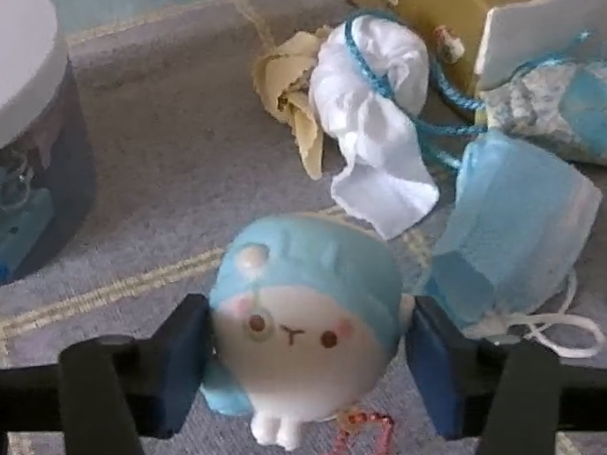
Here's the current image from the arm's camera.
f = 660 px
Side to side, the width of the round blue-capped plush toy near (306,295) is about 3.9 cm.
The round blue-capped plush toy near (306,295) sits 12.7 cm from the camera.
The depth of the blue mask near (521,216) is 19.8 cm.
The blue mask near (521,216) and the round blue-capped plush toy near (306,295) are 9.8 cm apart.
